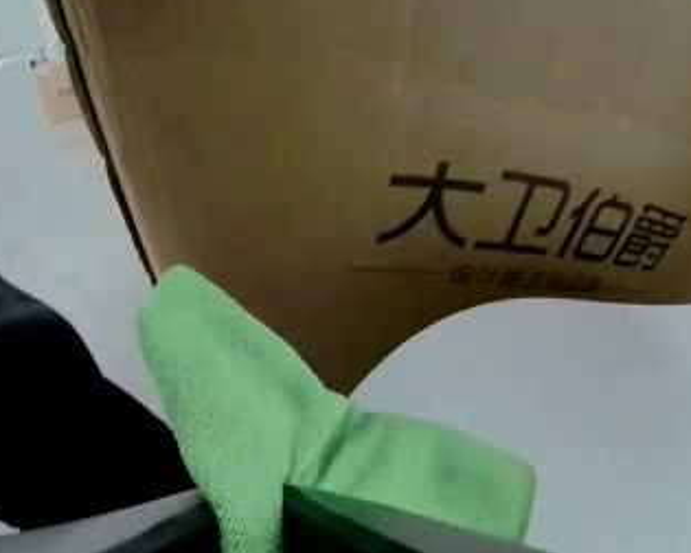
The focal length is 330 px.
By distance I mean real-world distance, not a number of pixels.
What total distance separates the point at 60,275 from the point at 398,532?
3.313 feet

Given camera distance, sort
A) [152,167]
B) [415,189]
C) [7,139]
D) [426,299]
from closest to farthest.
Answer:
[152,167] < [415,189] < [426,299] < [7,139]

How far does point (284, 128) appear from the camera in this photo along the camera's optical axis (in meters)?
0.217

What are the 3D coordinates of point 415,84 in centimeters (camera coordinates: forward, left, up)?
(20.9, -4.8, 12.3)

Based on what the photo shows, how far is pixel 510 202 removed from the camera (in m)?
0.271

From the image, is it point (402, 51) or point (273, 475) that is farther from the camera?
point (402, 51)

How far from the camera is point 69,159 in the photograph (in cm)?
98.7

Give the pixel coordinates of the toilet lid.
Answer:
(619,437)

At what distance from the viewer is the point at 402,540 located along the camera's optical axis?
0.063 meters

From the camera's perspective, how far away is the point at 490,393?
0.520 feet

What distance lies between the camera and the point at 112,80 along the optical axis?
0.173m

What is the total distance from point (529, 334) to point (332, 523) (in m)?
0.160

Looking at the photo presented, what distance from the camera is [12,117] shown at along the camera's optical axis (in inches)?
42.49

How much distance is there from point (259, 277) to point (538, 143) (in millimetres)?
251

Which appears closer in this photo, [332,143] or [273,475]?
[273,475]

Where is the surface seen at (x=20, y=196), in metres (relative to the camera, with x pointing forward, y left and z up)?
(0.851, 1.146, 0.354)

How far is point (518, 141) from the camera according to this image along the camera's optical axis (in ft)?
0.781

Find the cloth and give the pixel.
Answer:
[262, 437]

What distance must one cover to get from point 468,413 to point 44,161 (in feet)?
5.177
